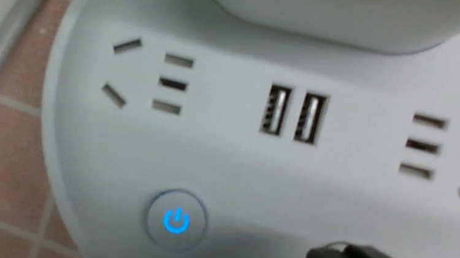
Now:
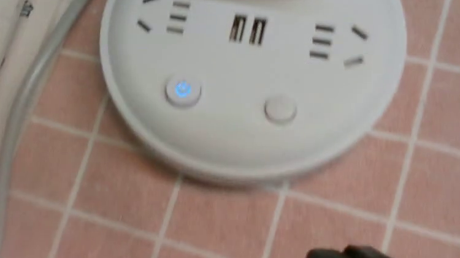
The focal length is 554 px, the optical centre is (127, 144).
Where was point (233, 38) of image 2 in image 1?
[266, 127]
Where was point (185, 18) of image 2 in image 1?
[185, 86]
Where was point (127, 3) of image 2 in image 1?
[87, 50]
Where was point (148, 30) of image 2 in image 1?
[122, 104]
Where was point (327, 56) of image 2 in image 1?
[431, 174]
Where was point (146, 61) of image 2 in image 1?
[116, 161]
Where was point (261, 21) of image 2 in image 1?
[317, 97]
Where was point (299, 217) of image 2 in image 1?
out of view
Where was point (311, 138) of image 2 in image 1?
out of view
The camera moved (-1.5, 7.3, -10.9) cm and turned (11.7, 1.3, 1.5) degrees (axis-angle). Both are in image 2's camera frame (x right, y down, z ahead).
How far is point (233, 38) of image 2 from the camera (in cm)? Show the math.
Match in image 1: (266, 127)
Lens distortion: small
Without the rotation = (266, 127) rotated by (-11.7, -1.3, -1.5) degrees = (256, 237)
Disparity in y = 237 − 38 = 199 px
Pixels from centre = 237 − 144 = 93 px
Depth = (focal length × move down − pixels from centre × move ahead) ÷ disparity = (554 × 7.3 − 93 × (-10.9)) ÷ 199 = (4044.2 − (-1013.7)) ÷ 199 = 5057.9 ÷ 199 = 25.4 cm
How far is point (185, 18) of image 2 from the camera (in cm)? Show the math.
Match in image 1: (185, 86)
Lens distortion: small
Without the rotation = (185, 86) rotated by (-11.7, -1.3, -1.5) degrees = (172, 198)
Disparity in y = 198 − 18 = 180 px
Pixels from centre = 198 − 144 = 54 px
Depth = (focal length × move down − pixels from centre × move ahead) ÷ disparity = (554 × 7.3 − 54 × (-10.9)) ÷ 180 = (4044.2 − (-588.6)) ÷ 180 = 4632.8 ÷ 180 = 25.7 cm
